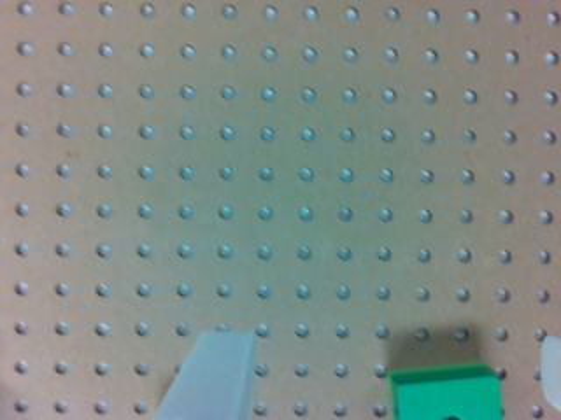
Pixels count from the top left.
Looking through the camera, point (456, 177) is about 34.0 cm away.
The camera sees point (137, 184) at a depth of 33.9 cm.
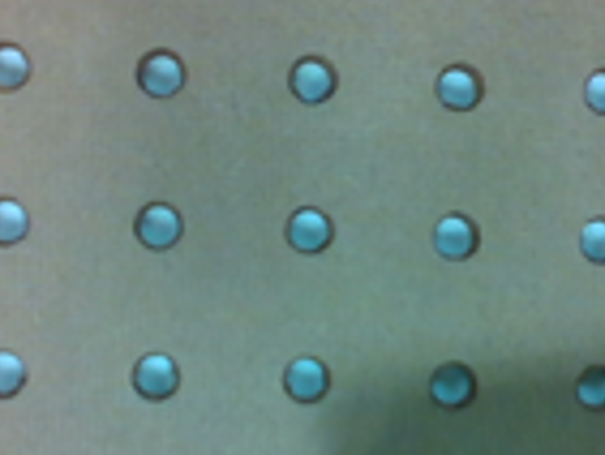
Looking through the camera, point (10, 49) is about 22.5 cm away.
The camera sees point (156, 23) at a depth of 22.4 cm.
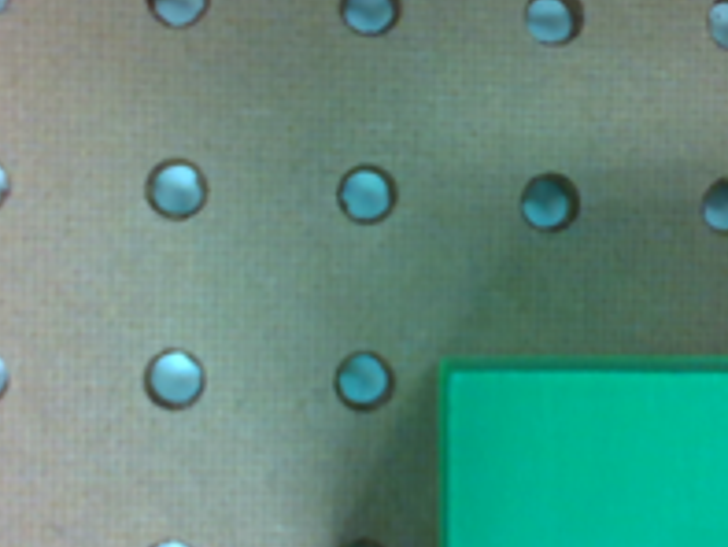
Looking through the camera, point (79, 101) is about 15.2 cm away.
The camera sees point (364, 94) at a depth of 15.3 cm.
